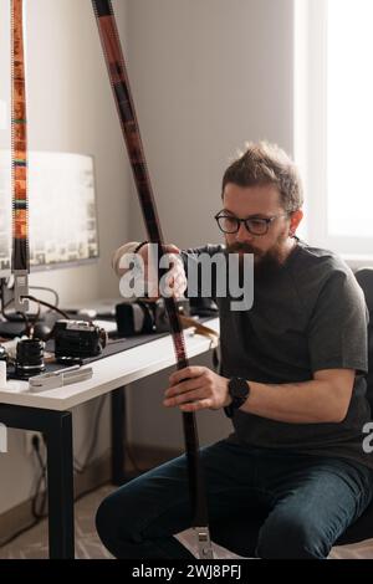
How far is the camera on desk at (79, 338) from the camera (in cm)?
194.2
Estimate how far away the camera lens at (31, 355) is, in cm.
178.1
